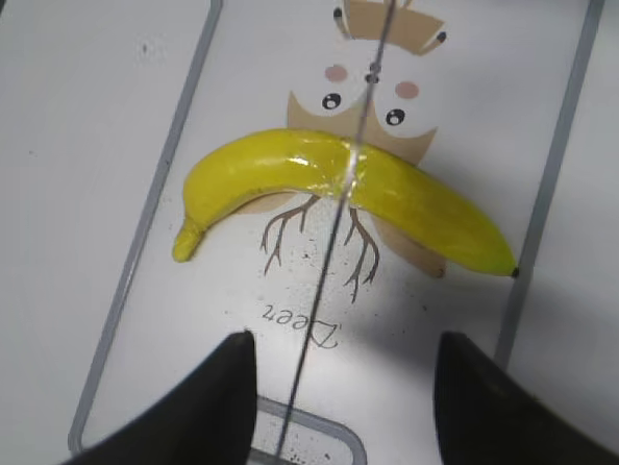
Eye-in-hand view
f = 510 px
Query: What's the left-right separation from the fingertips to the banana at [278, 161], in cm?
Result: Roughly 3.3cm left for the banana at [278, 161].
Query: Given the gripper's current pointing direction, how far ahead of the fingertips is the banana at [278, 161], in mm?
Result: 156mm.
